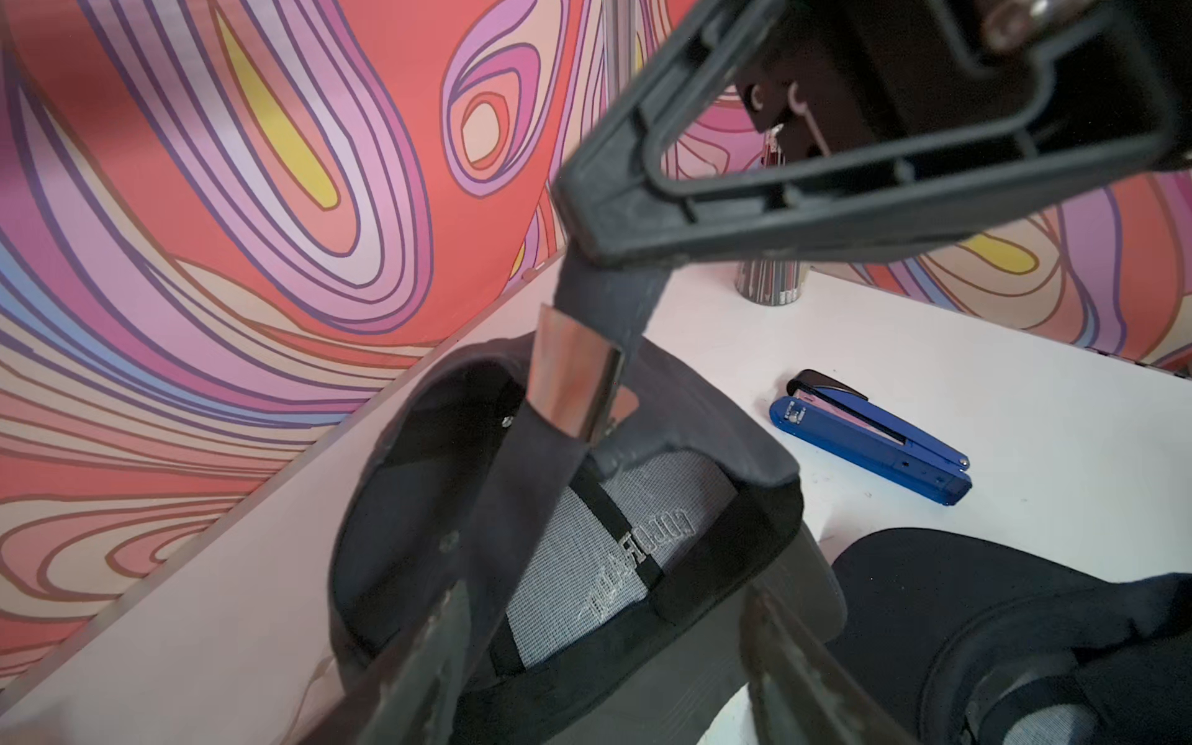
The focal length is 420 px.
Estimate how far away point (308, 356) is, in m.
0.42
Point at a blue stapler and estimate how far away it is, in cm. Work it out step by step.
Pixel: (821, 410)
Edges: (861, 466), (887, 412)
Span in pixels = √((887 − 861)² + (466 − 412)²) = 60 px
Real span ≈ 5.0 cm
Distance from the camera = focal length × real span / span in pixels = 420 × 5.0 / 60 = 35.0 cm
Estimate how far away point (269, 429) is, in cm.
41.5
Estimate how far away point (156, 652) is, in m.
0.31
